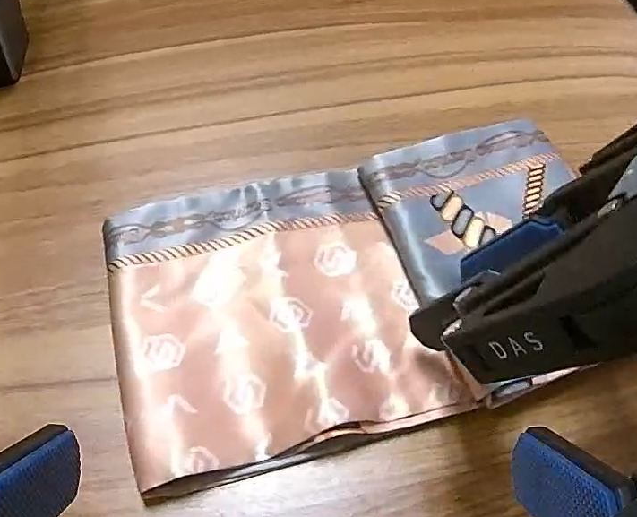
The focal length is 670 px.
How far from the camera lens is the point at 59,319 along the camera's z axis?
26.2cm

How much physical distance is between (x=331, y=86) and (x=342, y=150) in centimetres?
5.5

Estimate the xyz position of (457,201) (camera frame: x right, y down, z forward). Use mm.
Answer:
(61, -25, 290)

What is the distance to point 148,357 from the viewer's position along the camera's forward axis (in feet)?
0.787

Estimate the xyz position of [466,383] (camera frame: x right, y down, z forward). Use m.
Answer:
(0.055, 0.046, 0.240)

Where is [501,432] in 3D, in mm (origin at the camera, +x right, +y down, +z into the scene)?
(67, 64, 233)

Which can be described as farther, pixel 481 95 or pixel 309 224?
pixel 481 95

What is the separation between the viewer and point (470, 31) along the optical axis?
40.9cm

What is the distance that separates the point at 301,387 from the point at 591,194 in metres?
0.119

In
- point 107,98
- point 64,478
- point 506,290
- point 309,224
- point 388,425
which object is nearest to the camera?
point 64,478

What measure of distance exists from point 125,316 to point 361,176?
12.2 centimetres

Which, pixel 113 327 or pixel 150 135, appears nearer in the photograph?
pixel 113 327

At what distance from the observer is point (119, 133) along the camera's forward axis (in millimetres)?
333

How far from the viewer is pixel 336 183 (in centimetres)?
30.3

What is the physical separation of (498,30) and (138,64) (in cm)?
23.1

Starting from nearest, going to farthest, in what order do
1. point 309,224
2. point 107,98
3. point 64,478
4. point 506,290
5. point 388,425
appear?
point 64,478 < point 506,290 < point 388,425 < point 309,224 < point 107,98

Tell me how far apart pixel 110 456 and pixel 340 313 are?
0.337 ft

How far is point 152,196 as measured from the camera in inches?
12.02

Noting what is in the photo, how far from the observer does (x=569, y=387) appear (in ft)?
0.802

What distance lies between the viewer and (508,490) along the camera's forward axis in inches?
8.60

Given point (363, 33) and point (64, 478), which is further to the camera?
point (363, 33)

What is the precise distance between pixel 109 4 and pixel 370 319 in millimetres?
297

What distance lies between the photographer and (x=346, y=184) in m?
0.302
